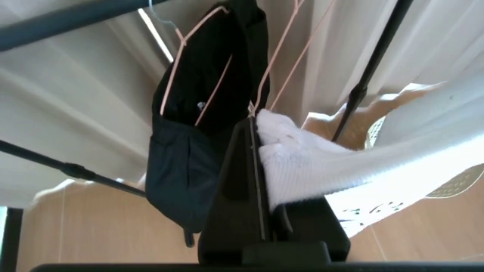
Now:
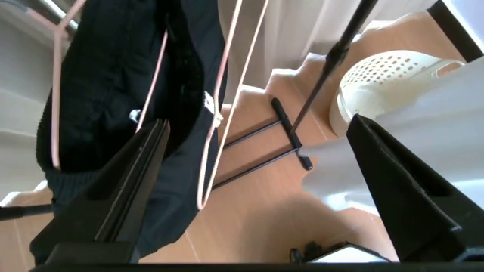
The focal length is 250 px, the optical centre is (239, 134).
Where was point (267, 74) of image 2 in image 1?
[303, 114]
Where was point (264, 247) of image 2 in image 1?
out of view
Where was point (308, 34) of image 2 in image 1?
[344, 85]
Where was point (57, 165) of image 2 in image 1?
[161, 114]
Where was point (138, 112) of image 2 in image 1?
[203, 104]
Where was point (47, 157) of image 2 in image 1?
[156, 109]
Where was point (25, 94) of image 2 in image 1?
[116, 93]
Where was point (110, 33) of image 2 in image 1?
[201, 50]
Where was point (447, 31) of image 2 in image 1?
out of view
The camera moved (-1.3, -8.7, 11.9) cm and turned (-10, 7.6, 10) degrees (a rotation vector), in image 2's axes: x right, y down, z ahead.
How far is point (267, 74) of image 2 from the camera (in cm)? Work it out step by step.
In image 1: (303, 114)
Lens distortion: small
With the camera's turn undone = (303, 114) rotated by (10, -7.6, -10) degrees = (262, 62)
Parallax in y = 62 - 74 = -12 px
Pixels from centre = 62 - 134 = -72 px
Depth = (focal length × move down - pixels from centre × move ahead) / parallax = (250 × (-8.7) - (-72) × 11.9) / (-12) = (-2175 - (-856.8)) / (-12) = -1318.2 / (-12) = 109.9 cm
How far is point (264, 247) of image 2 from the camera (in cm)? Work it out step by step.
In image 1: out of view, so can't triangulate
Estimated depth ≈ 117.3 cm
